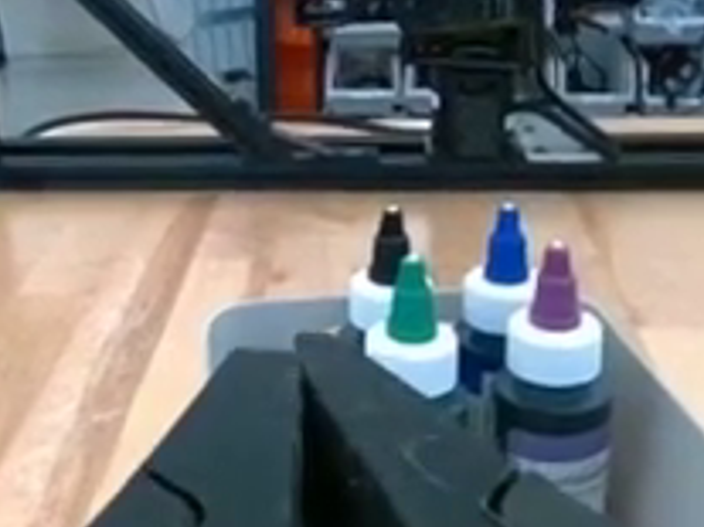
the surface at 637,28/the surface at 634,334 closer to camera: surface at 634,334
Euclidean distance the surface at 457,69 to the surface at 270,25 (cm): 199.8
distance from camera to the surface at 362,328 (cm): 37.2
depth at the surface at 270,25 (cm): 267.4
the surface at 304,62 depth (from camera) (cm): 269.9
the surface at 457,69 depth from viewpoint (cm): 74.8
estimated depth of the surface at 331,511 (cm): 8.9
